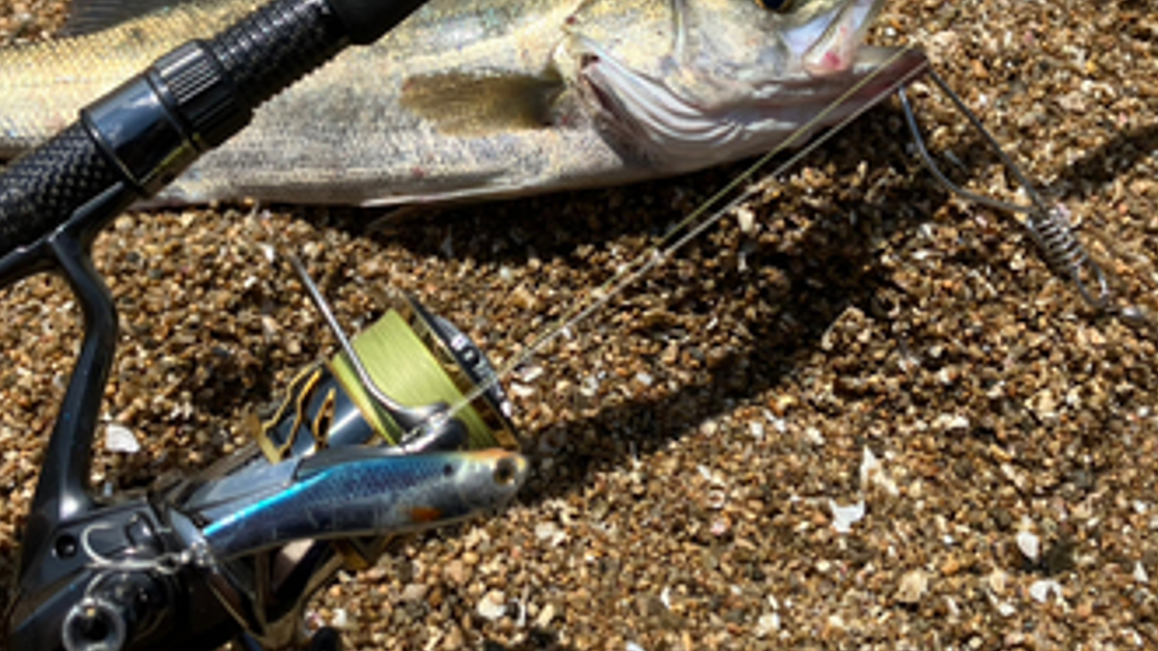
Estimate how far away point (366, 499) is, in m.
0.381
